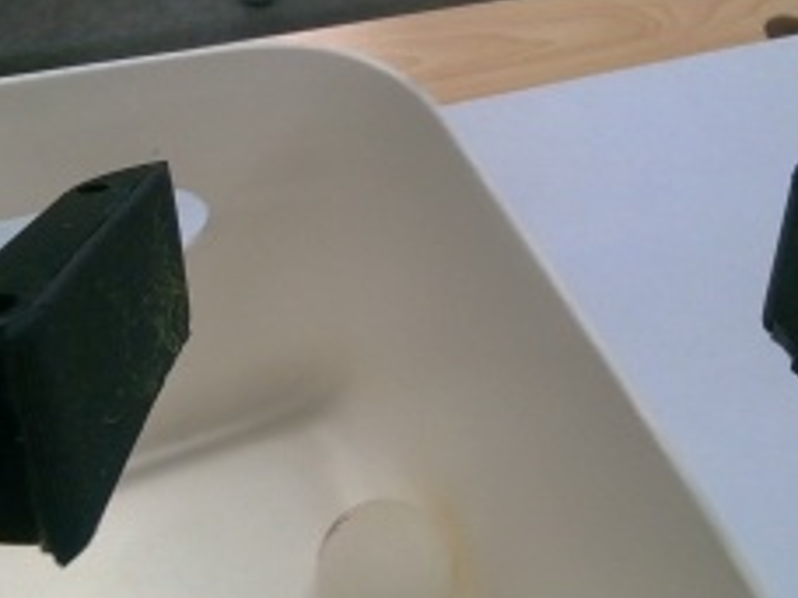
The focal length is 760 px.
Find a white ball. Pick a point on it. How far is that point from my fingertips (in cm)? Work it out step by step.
Where the fingertips would meet: at (463, 240), depth ~ 10.8 cm
White ball: at (386, 575), depth ~ 22.8 cm
Ahead = object depth - fingertip depth = 22.8 - 10.8 = 12.0 cm
Right of the fingertips ~ -1.8 cm
Down from the fingertips ~ 9.5 cm
Distance = sqrt(ahead**2 + right**2 + down**2) = sqrt(12.0**2 + (-1.8)**2 + 9.5**2) = 15.4 cm
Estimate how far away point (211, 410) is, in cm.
25.8
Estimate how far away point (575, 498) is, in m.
0.151
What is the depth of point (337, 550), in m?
0.228
